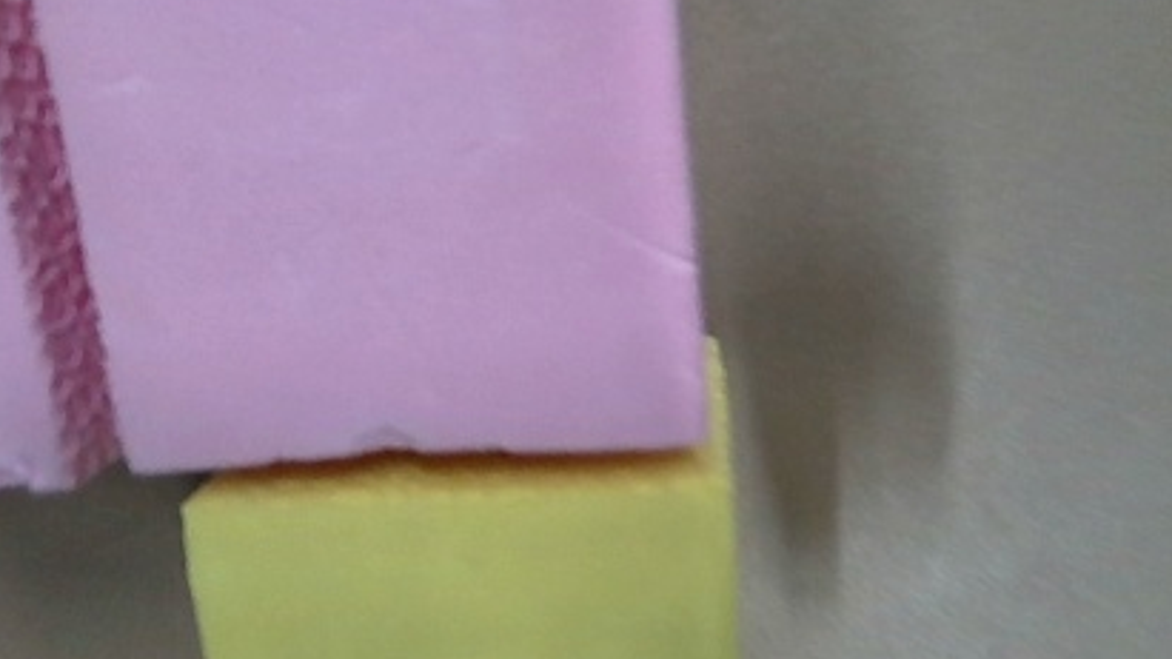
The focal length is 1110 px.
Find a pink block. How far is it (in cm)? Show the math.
Location: (372, 92)
Opposite edges: (77, 193), (681, 133)
Apparent size = √((681 - 77)² + (193 - 133)²) = 607 px
Physical size ≈ 5.9 cm
Distance = focal length · physical size / apparent size = 1110 · 5.9 / 607 = 10.8 cm
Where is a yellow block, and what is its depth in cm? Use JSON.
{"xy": [474, 654], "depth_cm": 11.3}
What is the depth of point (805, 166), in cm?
16.4
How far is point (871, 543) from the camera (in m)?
0.177
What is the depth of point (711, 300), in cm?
16.9
